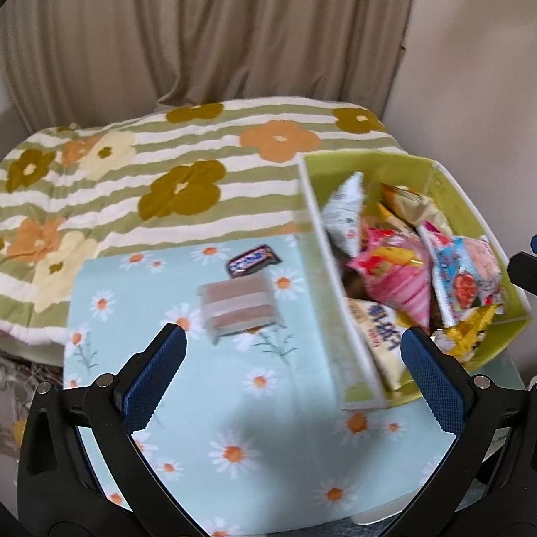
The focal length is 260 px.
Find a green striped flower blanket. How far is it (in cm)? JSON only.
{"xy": [128, 175], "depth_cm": 73.7}
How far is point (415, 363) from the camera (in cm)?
9.3
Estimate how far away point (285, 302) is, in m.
0.35
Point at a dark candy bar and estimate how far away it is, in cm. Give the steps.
Location: (253, 260)
Edge pixels: (226, 271), (274, 252)
Span in pixels = sqrt((274 - 226)**2 + (271 - 252)**2) = 52 px
Actual span ~ 7.6 cm
Distance from the camera = focal length * actual span / span in pixels = 260 * 7.6 / 52 = 38.0 cm
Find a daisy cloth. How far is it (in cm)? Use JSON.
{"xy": [253, 415], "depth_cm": 25.9}
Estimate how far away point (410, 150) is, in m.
1.13
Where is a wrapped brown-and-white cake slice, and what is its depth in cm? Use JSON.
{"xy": [241, 303], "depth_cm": 30.5}
